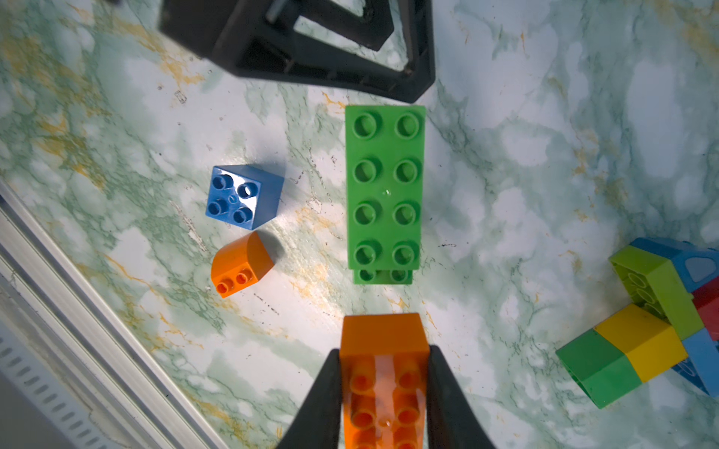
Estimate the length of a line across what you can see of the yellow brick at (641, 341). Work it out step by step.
Actual span: about 3.8 cm
Edge pixels: (626, 355), (664, 321)
Span in pixels = sqrt((664 - 626)^2 + (355 - 321)^2) = 51 px
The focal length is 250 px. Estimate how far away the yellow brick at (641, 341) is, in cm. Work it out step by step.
Distance = focal length * actual span / span in pixels = 250 * 3.8 / 51 = 18.6 cm
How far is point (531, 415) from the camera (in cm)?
24.2
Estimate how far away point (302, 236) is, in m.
0.204
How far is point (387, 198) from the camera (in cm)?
10.1
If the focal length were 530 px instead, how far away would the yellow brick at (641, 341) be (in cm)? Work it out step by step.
Distance = focal length * actual span / span in pixels = 530 * 3.8 / 51 = 39.5 cm
